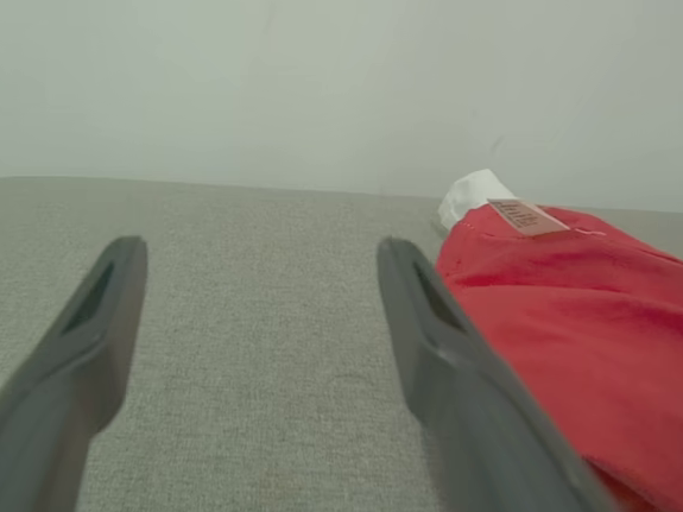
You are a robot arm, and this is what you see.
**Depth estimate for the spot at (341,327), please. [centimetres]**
32.2 centimetres

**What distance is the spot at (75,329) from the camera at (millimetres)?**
81 millimetres

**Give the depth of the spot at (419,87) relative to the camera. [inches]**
25.5 inches

